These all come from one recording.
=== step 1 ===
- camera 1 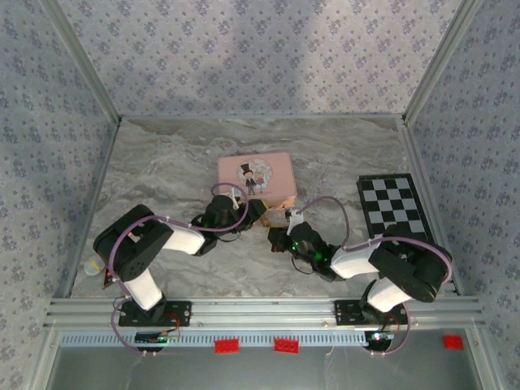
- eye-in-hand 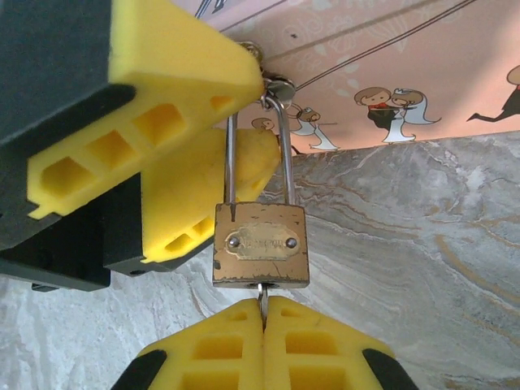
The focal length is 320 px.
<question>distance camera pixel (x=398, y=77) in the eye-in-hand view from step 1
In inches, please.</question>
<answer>4.2</answer>
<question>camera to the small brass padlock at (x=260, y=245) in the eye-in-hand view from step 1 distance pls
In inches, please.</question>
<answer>3.5</answer>
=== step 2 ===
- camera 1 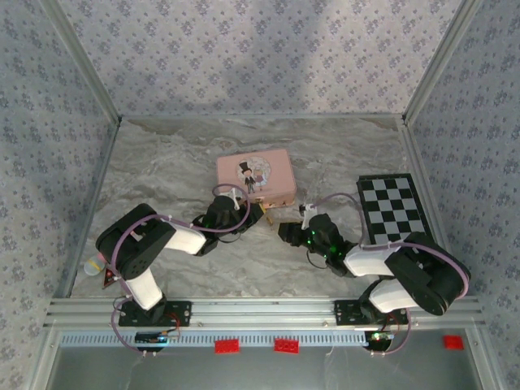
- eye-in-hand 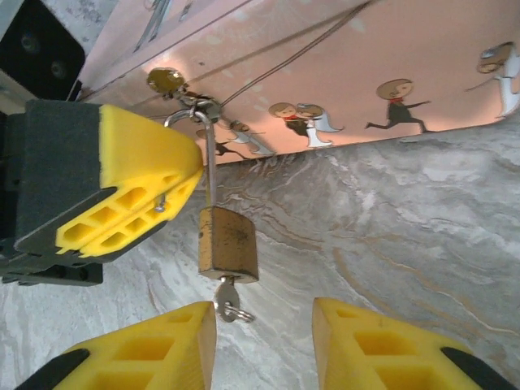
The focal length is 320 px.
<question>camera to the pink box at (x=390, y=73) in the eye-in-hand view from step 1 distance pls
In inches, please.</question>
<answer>4.2</answer>
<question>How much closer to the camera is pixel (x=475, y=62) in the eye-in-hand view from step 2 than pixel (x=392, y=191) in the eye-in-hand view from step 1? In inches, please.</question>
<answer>1.7</answer>
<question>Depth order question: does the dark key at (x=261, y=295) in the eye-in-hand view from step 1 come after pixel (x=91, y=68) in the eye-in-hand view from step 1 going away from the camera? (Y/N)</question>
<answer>Y</answer>
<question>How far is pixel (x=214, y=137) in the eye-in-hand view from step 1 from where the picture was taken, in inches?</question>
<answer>4.7</answer>
